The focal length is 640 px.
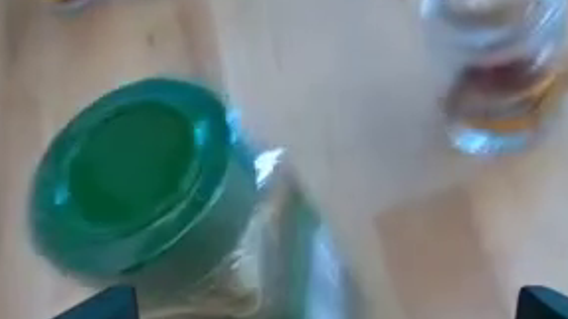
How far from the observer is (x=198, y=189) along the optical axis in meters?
0.113

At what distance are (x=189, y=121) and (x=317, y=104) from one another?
0.476 ft

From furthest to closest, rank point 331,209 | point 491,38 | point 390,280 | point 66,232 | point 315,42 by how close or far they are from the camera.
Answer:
point 315,42 > point 331,209 > point 390,280 > point 491,38 > point 66,232

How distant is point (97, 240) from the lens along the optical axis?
0.113m

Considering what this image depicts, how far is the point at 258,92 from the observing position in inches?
10.89

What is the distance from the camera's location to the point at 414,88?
25.1 centimetres

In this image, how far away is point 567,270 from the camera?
191 mm

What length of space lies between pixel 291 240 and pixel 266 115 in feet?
0.406

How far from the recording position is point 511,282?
0.194 metres

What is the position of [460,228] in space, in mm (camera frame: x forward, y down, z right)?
(210, 23, 57)

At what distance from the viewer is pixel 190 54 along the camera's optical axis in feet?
1.001

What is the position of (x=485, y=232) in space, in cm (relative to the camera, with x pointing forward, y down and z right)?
(20.7, 2.4, 6.5)

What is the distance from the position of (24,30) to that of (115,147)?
10.84 inches

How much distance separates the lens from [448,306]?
196mm

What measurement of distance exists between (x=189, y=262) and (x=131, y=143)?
26mm

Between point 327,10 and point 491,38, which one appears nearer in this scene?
point 491,38

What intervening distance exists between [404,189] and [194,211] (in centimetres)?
12.8

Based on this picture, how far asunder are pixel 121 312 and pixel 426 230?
0.138 meters

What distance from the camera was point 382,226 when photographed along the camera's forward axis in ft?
0.720

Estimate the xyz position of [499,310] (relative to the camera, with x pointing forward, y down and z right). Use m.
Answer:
(0.190, 0.045, 0.064)

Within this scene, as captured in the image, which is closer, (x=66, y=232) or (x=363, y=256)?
(x=66, y=232)

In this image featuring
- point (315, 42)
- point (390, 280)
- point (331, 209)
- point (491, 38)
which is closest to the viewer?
point (491, 38)
